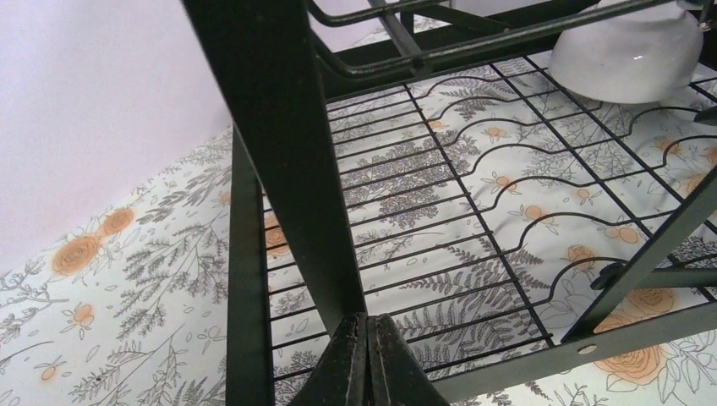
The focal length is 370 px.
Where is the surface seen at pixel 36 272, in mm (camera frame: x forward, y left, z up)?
(305, 272, -60)

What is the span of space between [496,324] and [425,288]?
49 millimetres

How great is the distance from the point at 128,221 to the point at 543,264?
0.345 m

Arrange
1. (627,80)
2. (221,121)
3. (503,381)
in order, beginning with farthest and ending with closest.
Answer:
(221,121) → (627,80) → (503,381)

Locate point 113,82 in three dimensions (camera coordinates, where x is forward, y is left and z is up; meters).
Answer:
(0.301, 0.204, 0.099)

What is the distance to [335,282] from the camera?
75 mm

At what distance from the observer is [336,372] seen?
0.207ft

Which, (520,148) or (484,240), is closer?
(484,240)

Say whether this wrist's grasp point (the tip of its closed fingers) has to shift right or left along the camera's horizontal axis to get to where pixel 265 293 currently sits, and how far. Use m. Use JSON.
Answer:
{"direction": "left", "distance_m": 0.067}

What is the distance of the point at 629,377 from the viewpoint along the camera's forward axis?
0.645ft

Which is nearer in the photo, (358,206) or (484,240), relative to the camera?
(484,240)

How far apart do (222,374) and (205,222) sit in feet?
0.436

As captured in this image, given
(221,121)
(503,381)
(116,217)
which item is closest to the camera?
(503,381)

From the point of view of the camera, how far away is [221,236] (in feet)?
0.990

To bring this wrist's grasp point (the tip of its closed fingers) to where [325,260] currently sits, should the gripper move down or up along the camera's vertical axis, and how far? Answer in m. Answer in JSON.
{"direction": "up", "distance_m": 0.023}

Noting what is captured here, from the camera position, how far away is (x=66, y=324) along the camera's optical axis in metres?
0.269

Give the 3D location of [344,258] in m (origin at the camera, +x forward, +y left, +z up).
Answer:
(0.070, 0.003, -0.011)

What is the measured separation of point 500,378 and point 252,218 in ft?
0.613

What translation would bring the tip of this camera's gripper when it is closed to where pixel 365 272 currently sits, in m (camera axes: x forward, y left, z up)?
(0.166, -0.002, -0.016)

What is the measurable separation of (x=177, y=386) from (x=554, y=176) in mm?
309

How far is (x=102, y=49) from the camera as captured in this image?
285mm

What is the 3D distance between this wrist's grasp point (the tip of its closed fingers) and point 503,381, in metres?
0.129

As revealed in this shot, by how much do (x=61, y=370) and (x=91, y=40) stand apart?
0.240m

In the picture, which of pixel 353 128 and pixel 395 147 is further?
pixel 353 128

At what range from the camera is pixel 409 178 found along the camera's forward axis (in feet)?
1.024

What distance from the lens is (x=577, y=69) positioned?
303 mm

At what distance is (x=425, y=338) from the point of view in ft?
0.741
